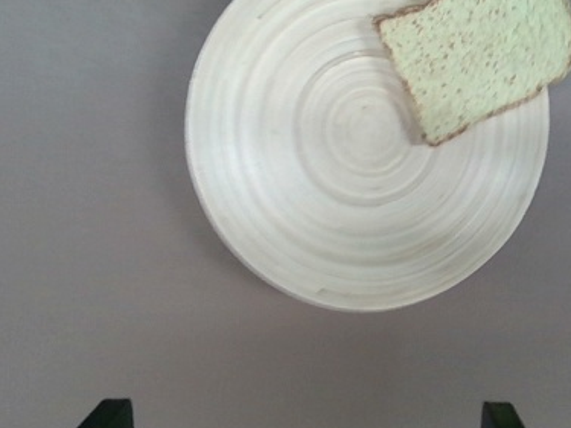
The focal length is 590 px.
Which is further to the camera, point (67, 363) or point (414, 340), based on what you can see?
point (414, 340)

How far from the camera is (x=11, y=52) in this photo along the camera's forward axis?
0.469 meters

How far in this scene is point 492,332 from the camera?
574 mm

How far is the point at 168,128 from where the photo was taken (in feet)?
1.631

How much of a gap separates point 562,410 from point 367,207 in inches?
12.67

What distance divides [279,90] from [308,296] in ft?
0.571

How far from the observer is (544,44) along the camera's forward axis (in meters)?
0.446

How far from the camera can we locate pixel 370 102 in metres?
0.499

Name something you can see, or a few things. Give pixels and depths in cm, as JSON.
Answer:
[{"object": "plate", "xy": [311, 162], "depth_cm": 50.3}]

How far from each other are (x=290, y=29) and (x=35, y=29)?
0.193 metres

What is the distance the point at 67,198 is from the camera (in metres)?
0.499

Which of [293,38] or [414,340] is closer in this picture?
[293,38]

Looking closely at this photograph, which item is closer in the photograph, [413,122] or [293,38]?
[293,38]

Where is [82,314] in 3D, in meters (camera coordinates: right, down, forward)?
(-0.171, 0.086, 0.522)

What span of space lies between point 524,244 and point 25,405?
47.9 cm

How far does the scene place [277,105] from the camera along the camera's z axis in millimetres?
486

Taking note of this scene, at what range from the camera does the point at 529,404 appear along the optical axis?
59.6 cm

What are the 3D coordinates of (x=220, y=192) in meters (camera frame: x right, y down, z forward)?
(-0.051, -0.017, 0.480)
